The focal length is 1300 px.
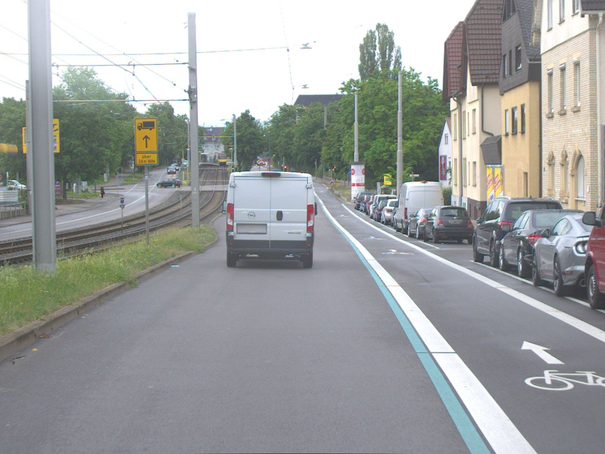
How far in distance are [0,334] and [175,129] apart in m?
21.9

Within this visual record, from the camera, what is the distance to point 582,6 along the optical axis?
47.0 m

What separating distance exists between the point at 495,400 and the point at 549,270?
1422 centimetres

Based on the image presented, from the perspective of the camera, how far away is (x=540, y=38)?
177 ft

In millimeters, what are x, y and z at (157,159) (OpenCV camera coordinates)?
(-3851, -1786, 34506)

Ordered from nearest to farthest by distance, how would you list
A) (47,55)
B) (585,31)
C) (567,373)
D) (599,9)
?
(567,373) → (47,55) → (599,9) → (585,31)

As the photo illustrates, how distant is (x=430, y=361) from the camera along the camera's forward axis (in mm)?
12563

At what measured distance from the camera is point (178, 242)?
36.2 metres

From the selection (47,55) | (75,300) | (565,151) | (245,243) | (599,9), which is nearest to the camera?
(75,300)

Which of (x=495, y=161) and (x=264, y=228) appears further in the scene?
(x=495, y=161)

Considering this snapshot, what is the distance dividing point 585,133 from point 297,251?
21.5 metres

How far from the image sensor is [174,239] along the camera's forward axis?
3658 centimetres

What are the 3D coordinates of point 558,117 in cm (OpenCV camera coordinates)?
(1046, -445, 5309)

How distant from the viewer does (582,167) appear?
156 ft

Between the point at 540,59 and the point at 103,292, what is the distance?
4080 centimetres

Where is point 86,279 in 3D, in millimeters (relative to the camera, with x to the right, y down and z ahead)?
(-3299, 796, 19723)

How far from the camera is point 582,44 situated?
47.2 metres

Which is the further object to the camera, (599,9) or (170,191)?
(599,9)

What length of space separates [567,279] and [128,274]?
7.51 meters

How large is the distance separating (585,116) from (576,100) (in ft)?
8.59

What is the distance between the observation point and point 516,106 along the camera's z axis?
65.5m

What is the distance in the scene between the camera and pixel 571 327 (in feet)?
53.0

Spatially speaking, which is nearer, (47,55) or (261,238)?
(47,55)
